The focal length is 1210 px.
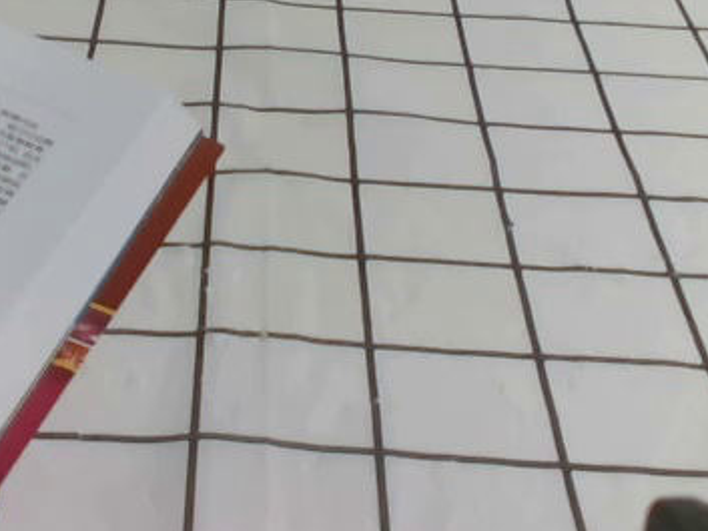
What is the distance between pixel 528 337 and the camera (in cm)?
35.5

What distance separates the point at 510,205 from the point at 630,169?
0.169 ft

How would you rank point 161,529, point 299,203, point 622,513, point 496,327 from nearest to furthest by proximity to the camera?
point 161,529
point 622,513
point 496,327
point 299,203

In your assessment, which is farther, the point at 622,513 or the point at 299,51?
the point at 299,51

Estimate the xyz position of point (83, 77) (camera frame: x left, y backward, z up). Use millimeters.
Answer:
(94, -417, 66)

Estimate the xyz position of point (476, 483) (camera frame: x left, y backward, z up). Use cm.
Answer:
(-3.0, -31.0, -5.5)

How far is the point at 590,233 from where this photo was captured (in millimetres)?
396

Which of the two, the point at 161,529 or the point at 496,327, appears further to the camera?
the point at 496,327

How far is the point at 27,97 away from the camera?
395 millimetres

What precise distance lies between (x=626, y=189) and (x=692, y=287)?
5.0 centimetres

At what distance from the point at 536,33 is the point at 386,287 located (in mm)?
175

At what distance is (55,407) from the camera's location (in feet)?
1.012

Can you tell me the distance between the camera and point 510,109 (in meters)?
0.448

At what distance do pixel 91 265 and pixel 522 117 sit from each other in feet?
0.583

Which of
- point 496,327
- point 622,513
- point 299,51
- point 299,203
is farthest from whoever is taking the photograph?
point 299,51

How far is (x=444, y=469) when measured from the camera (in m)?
0.312

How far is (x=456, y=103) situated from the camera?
0.446m

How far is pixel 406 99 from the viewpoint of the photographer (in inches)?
17.46

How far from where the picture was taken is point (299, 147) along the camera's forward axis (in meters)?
0.412

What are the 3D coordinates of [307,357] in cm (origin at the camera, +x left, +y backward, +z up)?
(1.3, -33.6, -2.6)

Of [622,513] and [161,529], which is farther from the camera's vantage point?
[622,513]

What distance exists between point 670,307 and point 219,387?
0.141m

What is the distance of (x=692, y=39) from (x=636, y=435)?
228mm
